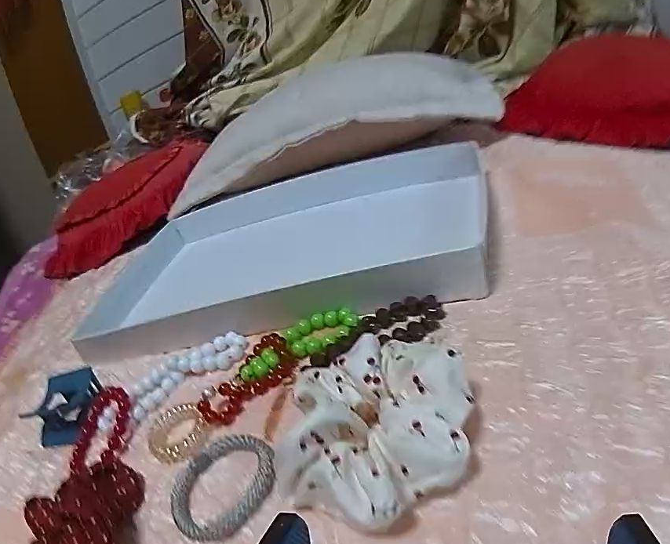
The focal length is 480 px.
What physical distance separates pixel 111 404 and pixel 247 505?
16.4 cm

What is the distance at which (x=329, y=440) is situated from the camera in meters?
0.18

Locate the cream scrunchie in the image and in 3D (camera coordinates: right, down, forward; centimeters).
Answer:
(380, 444), at (1.6, 6.4, 17.3)

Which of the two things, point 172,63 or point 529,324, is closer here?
point 529,324

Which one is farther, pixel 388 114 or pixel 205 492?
pixel 388 114

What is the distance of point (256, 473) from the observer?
0.698 ft

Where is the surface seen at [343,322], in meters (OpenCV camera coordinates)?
(0.005, 0.030, 0.287)

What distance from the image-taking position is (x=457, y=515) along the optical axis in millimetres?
158

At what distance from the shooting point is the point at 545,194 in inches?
14.19

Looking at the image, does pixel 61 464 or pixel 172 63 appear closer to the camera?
pixel 61 464

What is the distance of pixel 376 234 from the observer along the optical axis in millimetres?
385

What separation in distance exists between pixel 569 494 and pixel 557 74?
0.53 meters

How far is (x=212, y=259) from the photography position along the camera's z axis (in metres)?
0.47

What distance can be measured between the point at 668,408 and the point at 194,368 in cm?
27.2

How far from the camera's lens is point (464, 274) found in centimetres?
26.5

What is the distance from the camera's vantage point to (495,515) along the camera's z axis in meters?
0.15

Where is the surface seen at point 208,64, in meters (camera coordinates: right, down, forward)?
(-0.339, -0.534, 1.124)

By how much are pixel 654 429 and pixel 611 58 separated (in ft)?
1.64
